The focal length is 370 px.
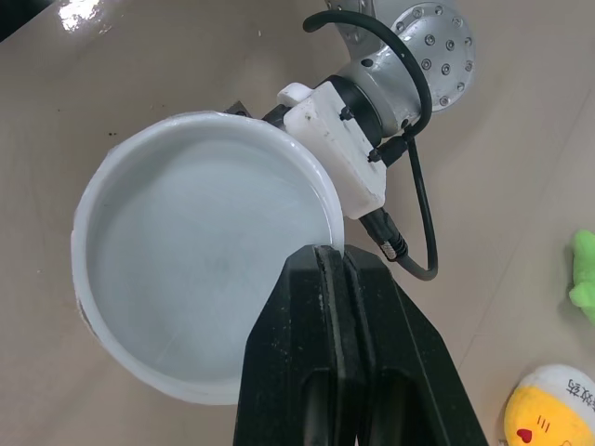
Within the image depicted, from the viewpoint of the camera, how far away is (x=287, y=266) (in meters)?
0.077

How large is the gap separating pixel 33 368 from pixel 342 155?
18.7 centimetres

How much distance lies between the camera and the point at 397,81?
0.181m

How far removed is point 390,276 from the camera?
7.3cm

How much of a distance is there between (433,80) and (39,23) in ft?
0.704

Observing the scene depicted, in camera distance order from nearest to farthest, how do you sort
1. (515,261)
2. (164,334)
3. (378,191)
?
(164,334) < (378,191) < (515,261)

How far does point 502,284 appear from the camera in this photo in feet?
1.048

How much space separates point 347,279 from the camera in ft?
0.247

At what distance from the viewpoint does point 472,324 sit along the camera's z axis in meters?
0.302

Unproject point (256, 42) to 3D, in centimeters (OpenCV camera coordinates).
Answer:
(-2.9, -12.1, 24.3)

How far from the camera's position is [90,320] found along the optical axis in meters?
0.085

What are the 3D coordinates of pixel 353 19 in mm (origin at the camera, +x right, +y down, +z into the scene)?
(26, -97, 172)

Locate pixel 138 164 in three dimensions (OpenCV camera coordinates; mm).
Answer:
(-42, -15, 95)

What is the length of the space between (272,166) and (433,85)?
0.439 feet

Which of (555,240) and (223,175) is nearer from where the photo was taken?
(223,175)

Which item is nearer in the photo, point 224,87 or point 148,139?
point 148,139

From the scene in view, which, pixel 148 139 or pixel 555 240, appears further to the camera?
pixel 555 240

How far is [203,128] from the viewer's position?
0.308ft

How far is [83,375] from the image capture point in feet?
0.626

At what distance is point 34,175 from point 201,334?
154 millimetres

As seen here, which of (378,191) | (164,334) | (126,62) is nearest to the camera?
(164,334)

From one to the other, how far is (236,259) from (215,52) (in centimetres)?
17.7

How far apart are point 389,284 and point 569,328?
38.3 centimetres
